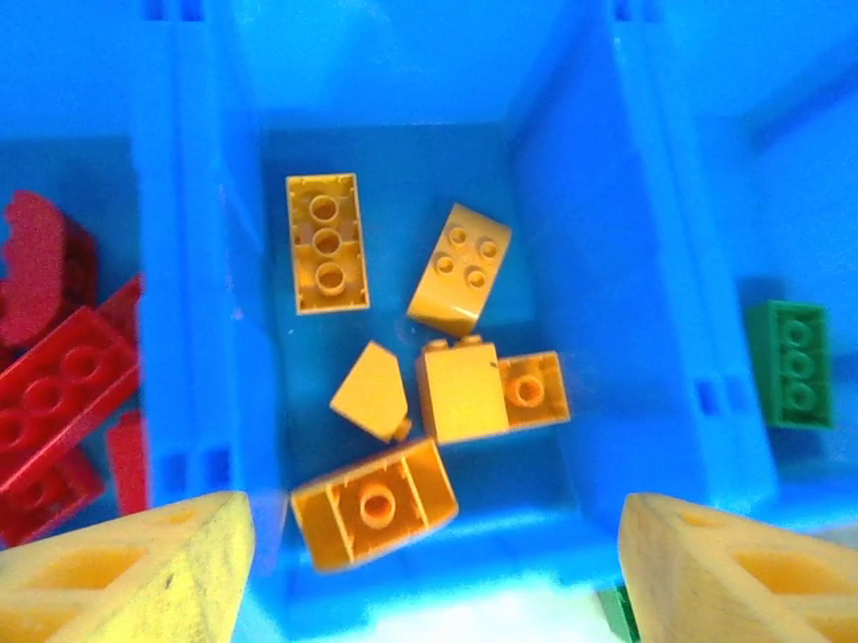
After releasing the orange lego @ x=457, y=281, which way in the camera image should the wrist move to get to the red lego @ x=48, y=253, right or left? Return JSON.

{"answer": "left"}

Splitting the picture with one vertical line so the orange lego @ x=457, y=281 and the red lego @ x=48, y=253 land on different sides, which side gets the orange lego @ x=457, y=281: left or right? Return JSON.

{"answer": "right"}

